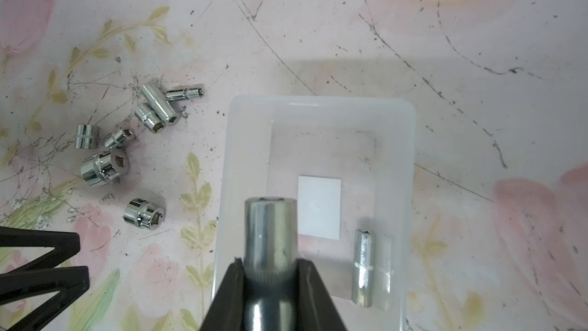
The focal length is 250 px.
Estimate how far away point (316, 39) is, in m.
0.229
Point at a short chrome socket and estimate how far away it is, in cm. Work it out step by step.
Position in the image: (142, 213)
Edge pixels: (126, 206), (161, 223)
Span in pixels = √((161 - 126)² + (223 - 206)²) = 39 px
True span ≈ 3.6 cm
Depth = focal length · true span / span in pixels = 250 · 3.6 / 39 = 23.1 cm
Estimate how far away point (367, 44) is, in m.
0.215
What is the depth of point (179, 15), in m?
0.275
